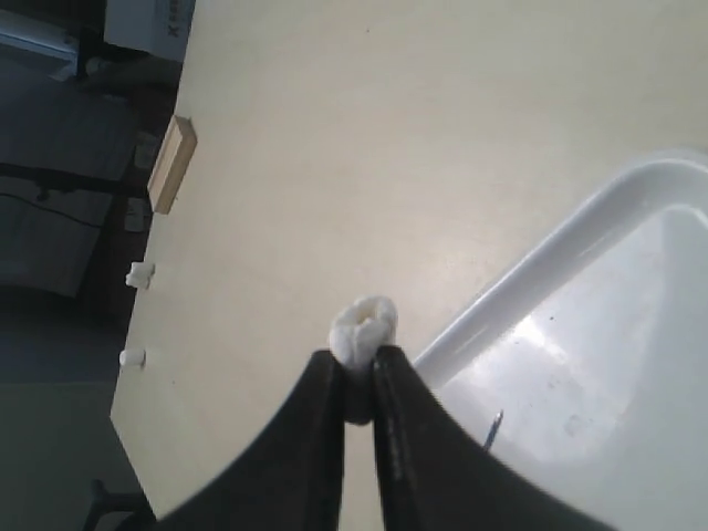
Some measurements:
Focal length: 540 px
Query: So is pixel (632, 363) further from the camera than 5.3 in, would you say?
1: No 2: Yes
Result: 2
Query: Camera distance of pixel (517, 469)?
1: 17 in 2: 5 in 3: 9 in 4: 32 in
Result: 3
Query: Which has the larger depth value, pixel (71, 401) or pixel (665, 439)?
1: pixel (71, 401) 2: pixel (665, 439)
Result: 1
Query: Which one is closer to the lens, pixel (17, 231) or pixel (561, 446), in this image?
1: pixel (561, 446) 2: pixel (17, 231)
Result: 1
